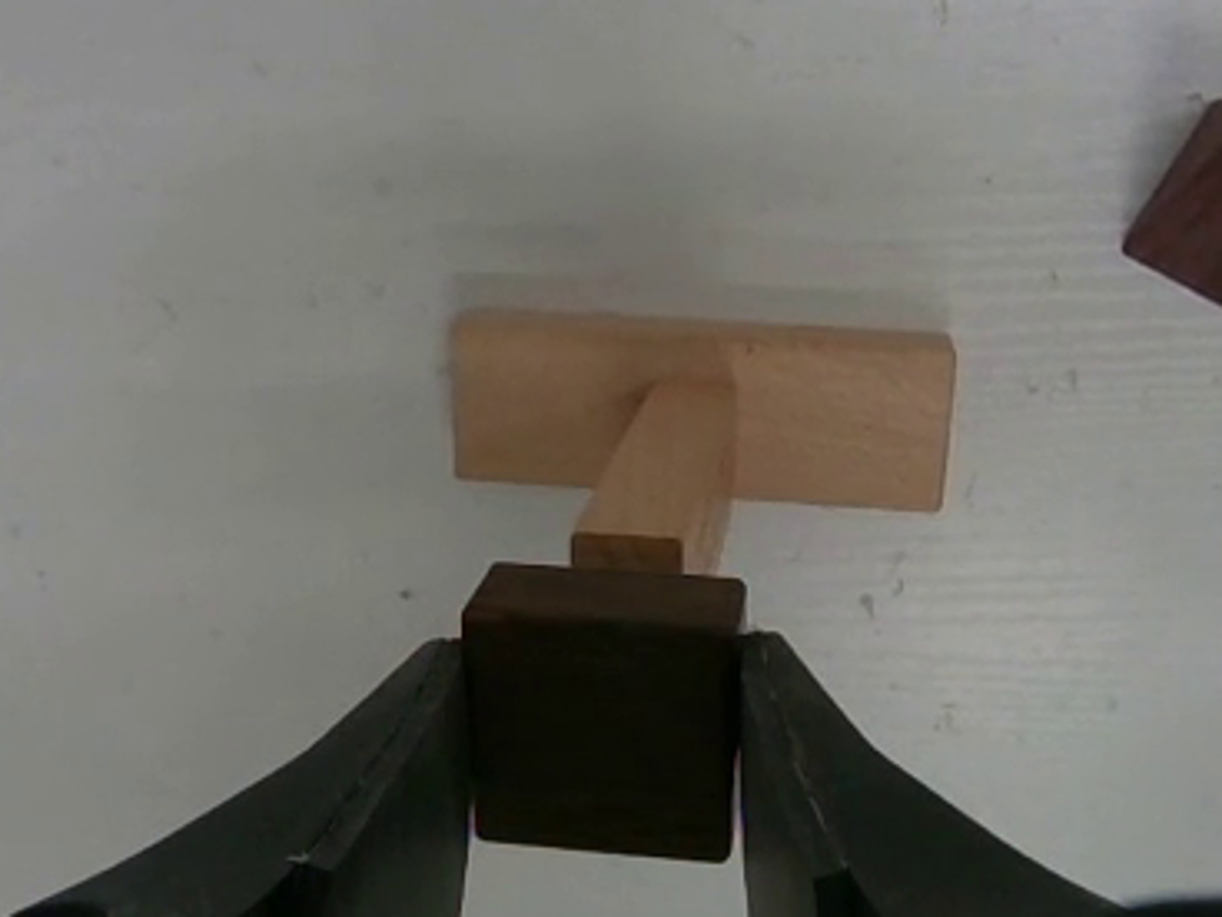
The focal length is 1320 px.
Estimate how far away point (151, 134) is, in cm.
24.5
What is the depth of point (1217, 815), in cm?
26.0
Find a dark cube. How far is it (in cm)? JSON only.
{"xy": [599, 669], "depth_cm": 14.1}
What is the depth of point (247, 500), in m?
0.268
